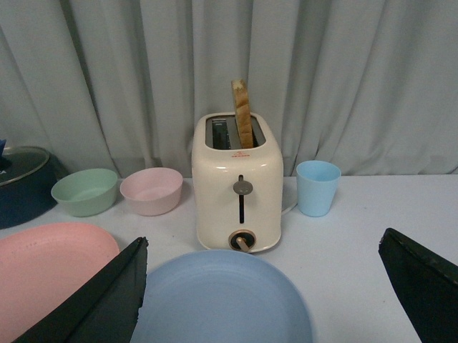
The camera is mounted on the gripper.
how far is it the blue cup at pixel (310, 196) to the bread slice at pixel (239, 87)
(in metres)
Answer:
About 0.221 metres apart.
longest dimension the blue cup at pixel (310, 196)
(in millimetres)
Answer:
101 millimetres end to end.
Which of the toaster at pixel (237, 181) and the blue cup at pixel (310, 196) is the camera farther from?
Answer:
It's the blue cup.
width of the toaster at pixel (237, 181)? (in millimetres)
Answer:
My estimate is 121 millimetres.
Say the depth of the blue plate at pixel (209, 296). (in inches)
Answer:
Roughly 14.5 inches.
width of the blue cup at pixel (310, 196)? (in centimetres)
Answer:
6.6 centimetres or so.
